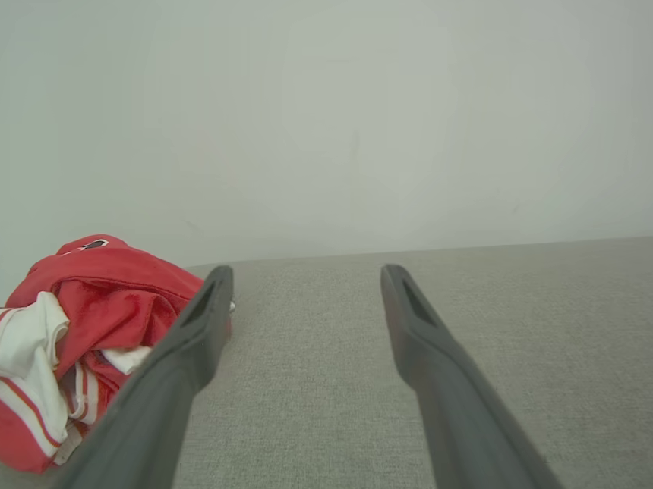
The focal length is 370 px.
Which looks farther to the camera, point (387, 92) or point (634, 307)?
point (387, 92)

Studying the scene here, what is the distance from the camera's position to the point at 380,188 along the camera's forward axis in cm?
65.0

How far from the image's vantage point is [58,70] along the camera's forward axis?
1.915ft

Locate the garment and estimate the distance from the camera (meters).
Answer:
(58, 341), 0.240 meters

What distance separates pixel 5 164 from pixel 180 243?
1.154ft

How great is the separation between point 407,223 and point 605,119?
0.344 m

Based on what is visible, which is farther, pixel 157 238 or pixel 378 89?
pixel 157 238

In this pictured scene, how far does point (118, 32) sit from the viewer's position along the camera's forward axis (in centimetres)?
56.6

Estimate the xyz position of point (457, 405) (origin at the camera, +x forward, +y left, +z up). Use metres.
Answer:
(0.070, -0.025, -0.031)

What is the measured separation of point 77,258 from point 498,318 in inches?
14.39

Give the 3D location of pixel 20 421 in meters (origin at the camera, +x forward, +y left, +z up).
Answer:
(0.217, 0.202, -0.117)

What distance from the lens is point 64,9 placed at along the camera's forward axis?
1.817 ft

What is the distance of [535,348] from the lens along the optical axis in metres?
0.304

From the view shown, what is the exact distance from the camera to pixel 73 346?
0.241m

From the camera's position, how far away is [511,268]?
43.4 cm

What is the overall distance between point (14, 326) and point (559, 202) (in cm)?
75.6

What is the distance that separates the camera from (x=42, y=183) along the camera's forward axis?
649 mm

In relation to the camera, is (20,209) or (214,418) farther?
(20,209)
